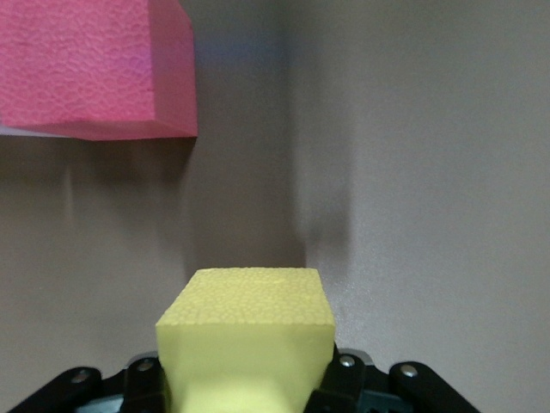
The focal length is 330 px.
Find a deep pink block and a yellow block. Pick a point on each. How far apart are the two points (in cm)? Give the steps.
Deep pink block: at (94, 69), depth ≈ 12.4 cm
Yellow block: at (245, 337), depth ≈ 10.2 cm
Gap in the image plane ≈ 10.9 cm
Depth gap = 12.4 - 10.2 = 2.2 cm
Straight-line distance = √(gap in the image plane² + depth gap²) = √(10.9² + 2.2²) = 11.1 cm
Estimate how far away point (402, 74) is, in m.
0.17
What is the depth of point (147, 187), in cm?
18.2
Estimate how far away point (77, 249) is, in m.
0.19
